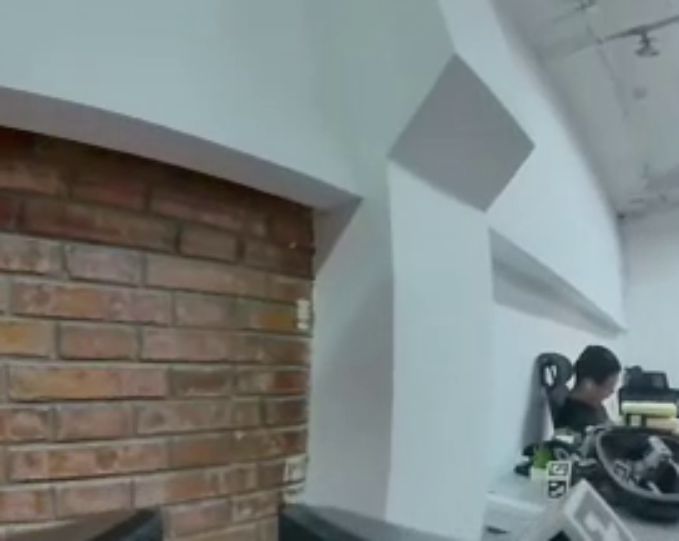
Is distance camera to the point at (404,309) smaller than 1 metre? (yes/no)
yes
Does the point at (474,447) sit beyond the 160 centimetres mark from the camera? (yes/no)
no
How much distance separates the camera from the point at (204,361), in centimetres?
The point at (204,361) sits about 56.9 centimetres away.
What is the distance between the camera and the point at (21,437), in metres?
Close to 0.341 metres.
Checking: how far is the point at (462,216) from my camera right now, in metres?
Approximately 0.867 metres.
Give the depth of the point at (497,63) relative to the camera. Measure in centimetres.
Estimated at 78.4 centimetres.
